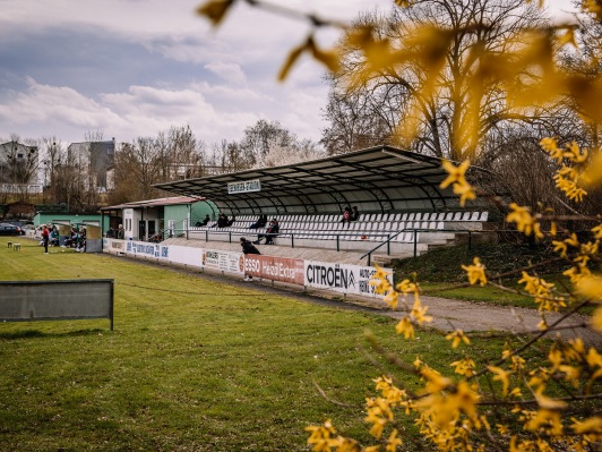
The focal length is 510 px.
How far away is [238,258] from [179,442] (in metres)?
17.4

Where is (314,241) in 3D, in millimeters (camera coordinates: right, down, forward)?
(720, 878, 28422)

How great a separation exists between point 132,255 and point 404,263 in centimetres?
2284

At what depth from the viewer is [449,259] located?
70.4ft

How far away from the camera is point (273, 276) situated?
67.8ft

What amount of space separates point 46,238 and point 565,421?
4220cm

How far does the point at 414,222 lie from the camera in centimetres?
2655

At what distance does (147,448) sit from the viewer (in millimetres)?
6019

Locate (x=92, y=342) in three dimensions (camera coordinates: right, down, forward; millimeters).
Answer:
(-4497, 2510, 11055)

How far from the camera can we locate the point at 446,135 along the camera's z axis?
98.4 ft

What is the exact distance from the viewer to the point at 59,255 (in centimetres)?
3887

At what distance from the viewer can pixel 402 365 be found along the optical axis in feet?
6.94

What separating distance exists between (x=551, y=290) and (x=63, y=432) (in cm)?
597

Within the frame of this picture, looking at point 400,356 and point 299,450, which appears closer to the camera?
point 299,450

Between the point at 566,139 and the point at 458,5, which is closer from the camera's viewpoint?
the point at 566,139

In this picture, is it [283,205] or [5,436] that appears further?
[283,205]

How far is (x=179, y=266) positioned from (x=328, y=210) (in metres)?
10.4

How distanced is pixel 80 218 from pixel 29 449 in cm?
7274

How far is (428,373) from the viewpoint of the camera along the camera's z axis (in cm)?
225

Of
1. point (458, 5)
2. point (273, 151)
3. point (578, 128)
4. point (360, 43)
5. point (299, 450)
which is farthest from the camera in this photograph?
point (273, 151)

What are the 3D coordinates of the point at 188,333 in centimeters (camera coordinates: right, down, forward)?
(-261, 249, 1189)

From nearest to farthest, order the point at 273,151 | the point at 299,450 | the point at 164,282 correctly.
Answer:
the point at 299,450 < the point at 164,282 < the point at 273,151

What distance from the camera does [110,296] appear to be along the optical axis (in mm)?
12297
